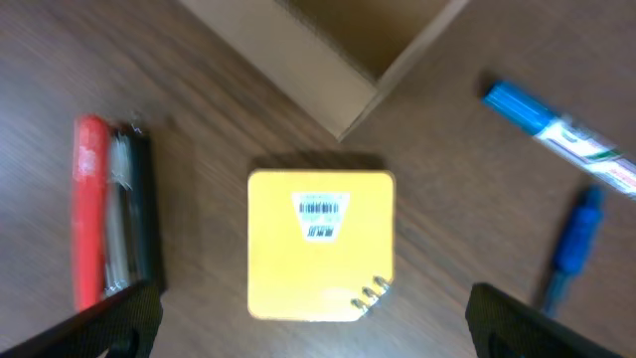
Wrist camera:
the white-blue marker lateral side relative to the gripper - right
range to the white barcode label at [319, 207] from gripper tips - 8.2 cm
gripper advance needed to reach the white-blue marker - 10.4 cm
the blue pen at [574, 244] along-axis offset from the gripper tips - 8.3 cm
required lateral move for the blue pen at [574, 244] - right
the white-blue marker up/down offset (gripper frame) - up 1.6 cm
